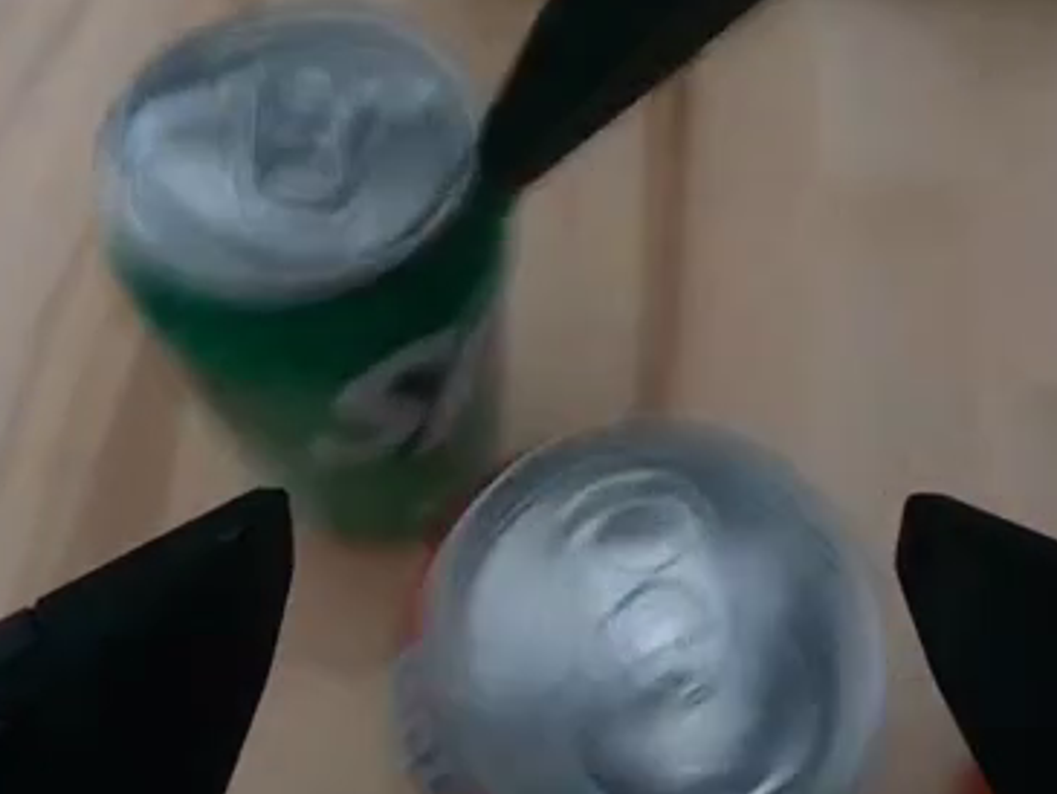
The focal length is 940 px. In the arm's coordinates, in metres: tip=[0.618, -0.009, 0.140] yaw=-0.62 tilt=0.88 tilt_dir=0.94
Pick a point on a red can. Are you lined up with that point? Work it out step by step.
Red can: at (638, 644)
Going straight down, the gripper lands at: (604, 559)
Gap right in the image ~ 0.003 m
Gap up in the image ~ -0.010 m
Image right, in the arm's axes = (cos(yaw), sin(yaw)) = (cos(-0.62), sin(-0.62)) = (0.814, -0.581)
Image up, in the arm's axes = (-sin(yaw), cos(yaw)) = (0.581, 0.814)
Move = gap right * image right + gap up * image up = 0.003 * (0.814, -0.581) + (-0.010) * (0.581, 0.814) = (-0.003, -0.010) m
New position = tip + move = (0.618, -0.009) + (-0.003, -0.010) = (0.615, -0.019) m
Length of the move = sqrt((-0.003)**2 + (-0.010)**2) = 0.010 m
Lined up (within 0.02 m)? 0.010 < 0.02, so yes
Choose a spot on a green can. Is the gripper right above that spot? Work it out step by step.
Green can: at (308, 268)
Going straight down, the gripper lands at: (604, 559)
Gap right in the image ~ -0.040 m
Gap up in the image ~ 0.041 m
Image right, in the arm's axes = (cos(yaw), sin(yaw)) = (cos(-0.62), sin(-0.62)) = (0.814, -0.581)
Image up, in the arm's axes = (-sin(yaw), cos(yaw)) = (0.581, 0.814)
Move = gap right * image right + gap up * image up = -0.040 * (0.814, -0.581) + 0.041 * (0.581, 0.814) = (-0.009, 0.057) m
New position = tip + move = (0.618, -0.009) + (-0.009, 0.057) = (0.609, 0.048) m
Length of the move = sqrt((-0.009)**2 + 0.057**2) = 0.058 m
Lined up (within 0.02 m)? 0.058 >= 0.02, so no
